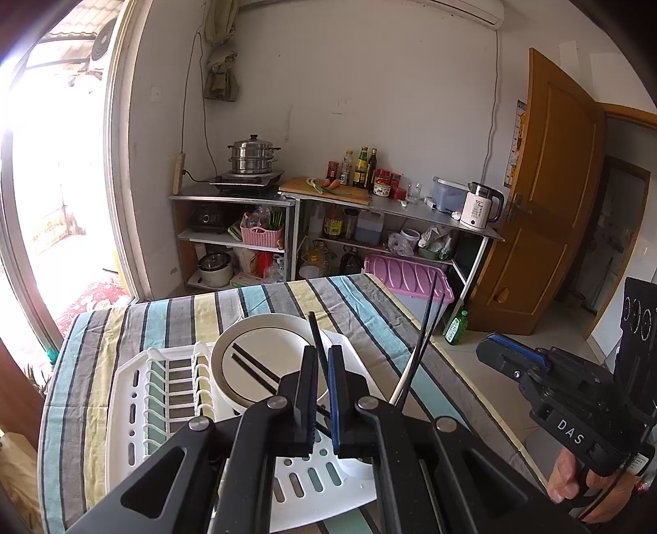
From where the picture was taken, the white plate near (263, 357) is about 31.1 cm away.
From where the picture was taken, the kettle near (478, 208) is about 104.8 cm away.
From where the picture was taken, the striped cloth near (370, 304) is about 53.4 cm away.
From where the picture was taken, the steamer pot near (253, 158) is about 118.3 cm away.
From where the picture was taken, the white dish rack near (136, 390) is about 27.3 cm away.
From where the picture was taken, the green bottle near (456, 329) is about 138.4 cm away.
